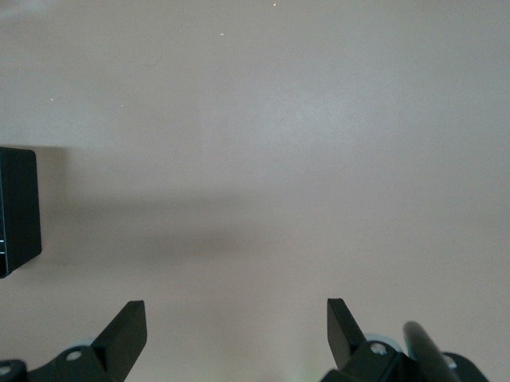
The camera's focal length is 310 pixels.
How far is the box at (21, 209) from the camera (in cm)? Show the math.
Real size ≈ 22.5 cm
Edges: (21, 149), (21, 266)
Apparent size = 266 - 149 = 117 px
Depth = focal length * real size / apparent size = 310 * 22.5 / 117 = 59.6 cm
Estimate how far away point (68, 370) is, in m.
0.097
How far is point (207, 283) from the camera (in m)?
0.665
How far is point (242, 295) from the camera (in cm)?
66.8
